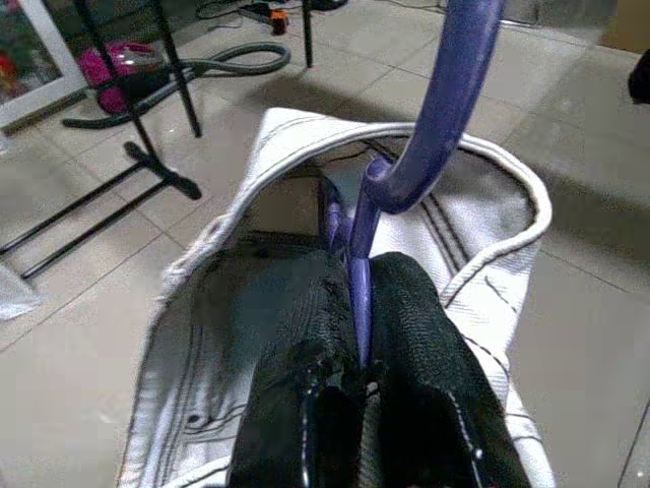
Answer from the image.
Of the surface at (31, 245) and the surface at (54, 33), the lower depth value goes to the surface at (31, 245).
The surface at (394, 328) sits 67 millimetres from the camera.
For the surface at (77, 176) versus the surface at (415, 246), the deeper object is the surface at (77, 176).
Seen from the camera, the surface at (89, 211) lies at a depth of 1110 millimetres.
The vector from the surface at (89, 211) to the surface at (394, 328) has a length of 1233 millimetres.
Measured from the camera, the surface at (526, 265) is 102 millimetres away.
